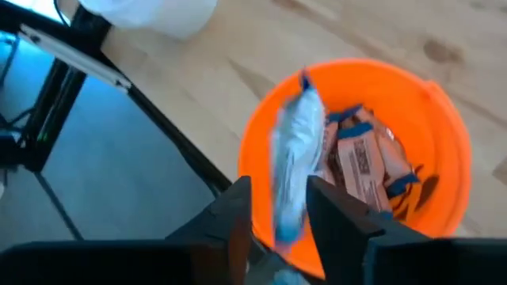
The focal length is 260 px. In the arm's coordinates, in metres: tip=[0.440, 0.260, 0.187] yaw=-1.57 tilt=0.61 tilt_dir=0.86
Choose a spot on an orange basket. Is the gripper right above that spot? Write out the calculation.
Orange basket: at (407, 100)
Going straight down, the gripper lands at: (340, 167)
Gap right in the image ≈ 0.050 m
Gap up in the image ≈ 0.049 m
Image right, in the arm's axes = (cos(yaw), sin(yaw)) = (cos(-1.57), sin(-1.57)) = (0.001, -1.000)
Image up, in the arm's axes = (-sin(yaw), cos(yaw)) = (1.000, 0.001)
Move = gap right × image right + gap up × image up = 0.050 × (0.001, -1.000) + 0.049 × (1.000, 0.001) = (0.049, -0.050) m
Goal = tip + move = (0.440, 0.260) + (0.049, -0.050) = (0.489, 0.210) m
Distance to move = √(0.049² + (-0.050)²) = 0.070 m
Lined up (within 0.02 m)? 0.070 ≥ 0.02, so no
